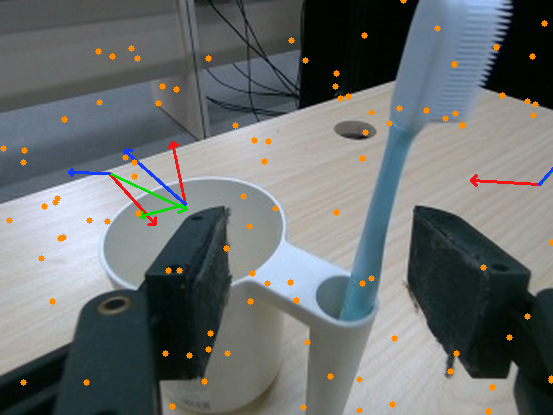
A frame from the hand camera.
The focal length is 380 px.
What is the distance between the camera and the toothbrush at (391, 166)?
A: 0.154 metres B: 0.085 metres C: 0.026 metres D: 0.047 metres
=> B
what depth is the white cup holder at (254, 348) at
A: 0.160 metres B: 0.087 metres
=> A
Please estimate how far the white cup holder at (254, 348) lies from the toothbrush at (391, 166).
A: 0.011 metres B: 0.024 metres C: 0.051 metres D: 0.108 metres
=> D
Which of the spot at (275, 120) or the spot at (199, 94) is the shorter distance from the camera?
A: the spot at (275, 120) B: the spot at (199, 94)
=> A
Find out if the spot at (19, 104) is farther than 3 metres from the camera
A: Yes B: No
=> B
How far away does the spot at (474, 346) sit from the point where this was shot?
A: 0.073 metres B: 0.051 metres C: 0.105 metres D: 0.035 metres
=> A
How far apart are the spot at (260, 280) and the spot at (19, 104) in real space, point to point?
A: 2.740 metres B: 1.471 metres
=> B
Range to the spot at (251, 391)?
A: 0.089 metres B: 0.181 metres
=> B
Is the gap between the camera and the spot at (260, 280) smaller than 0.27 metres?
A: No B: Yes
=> B
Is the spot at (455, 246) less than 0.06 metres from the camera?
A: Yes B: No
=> B
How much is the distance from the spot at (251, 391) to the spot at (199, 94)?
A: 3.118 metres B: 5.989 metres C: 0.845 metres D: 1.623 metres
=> D
